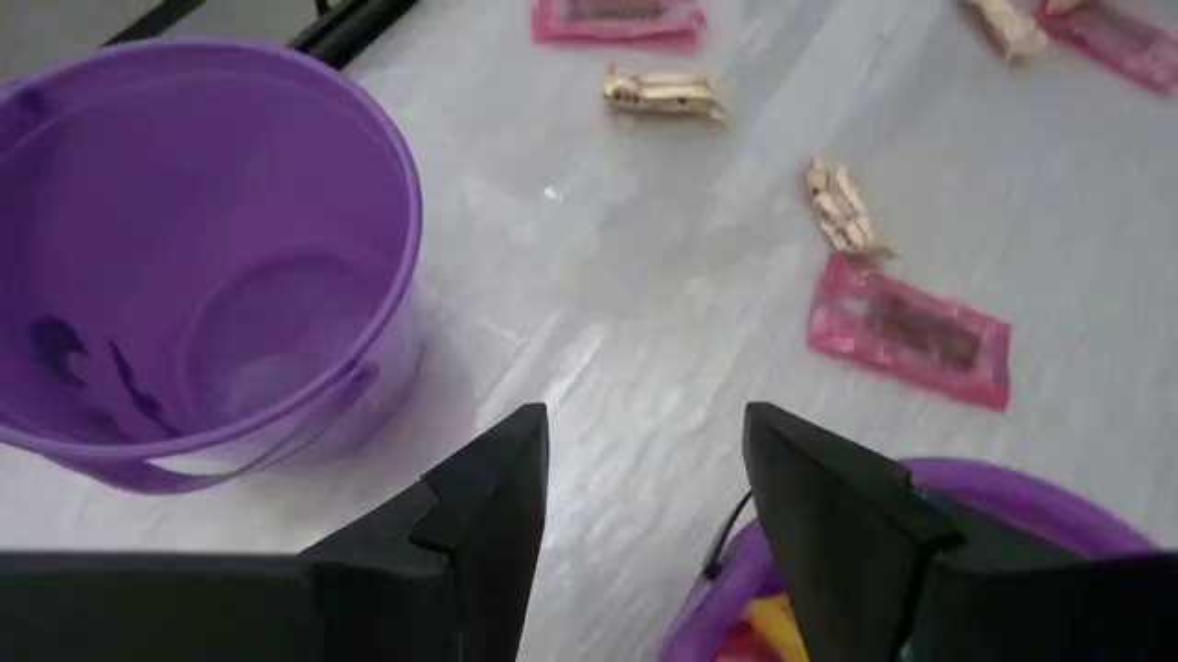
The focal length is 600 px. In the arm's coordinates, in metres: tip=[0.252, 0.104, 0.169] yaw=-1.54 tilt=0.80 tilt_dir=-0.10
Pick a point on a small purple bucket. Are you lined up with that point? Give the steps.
Small purple bucket: pixel (203, 276)
Where the gripper would land if lowered vertically: (568, 544)
Gap right in the picture: about -0.171 m
Gap up in the picture: about 0.111 m
Picture right, in the arm's axes = (cos(yaw), sin(yaw)) = (cos(-1.54), sin(-1.54)) = (0.031, -1.000)
Picture up, in the arm's axes = (-sin(yaw), cos(yaw)) = (1.000, 0.031)
Move = gap right * picture right + gap up * picture up = -0.171 * (0.031, -1.000) + 0.111 * (1.000, 0.031) = (0.106, 0.174) m
New position = tip + move = (0.252, 0.104) + (0.106, 0.174) = (0.358, 0.278) m
Distance to move = sqrt(0.106^2 + 0.174^2) = 0.204 m
Lined up (within 0.02 m)? 0.204 >= 0.02, so no
